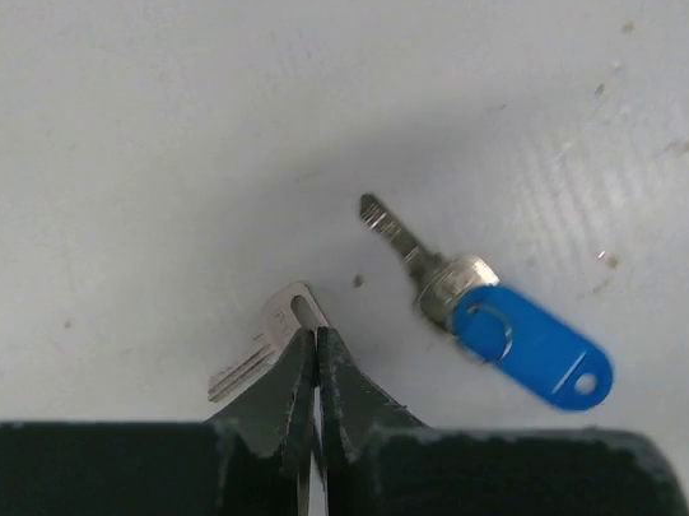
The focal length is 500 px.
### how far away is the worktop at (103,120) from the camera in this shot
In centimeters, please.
Around 17.1 cm.

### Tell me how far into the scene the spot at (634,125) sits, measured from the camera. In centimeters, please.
Somewhere near 14.0 cm.

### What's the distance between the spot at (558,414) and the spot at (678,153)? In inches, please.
3.1 in

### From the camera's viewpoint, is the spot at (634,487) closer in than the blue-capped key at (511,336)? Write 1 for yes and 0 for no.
1

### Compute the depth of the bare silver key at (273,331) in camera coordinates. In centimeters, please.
The depth is 16.4 cm.

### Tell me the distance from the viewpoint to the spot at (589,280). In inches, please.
About 5.7 in.

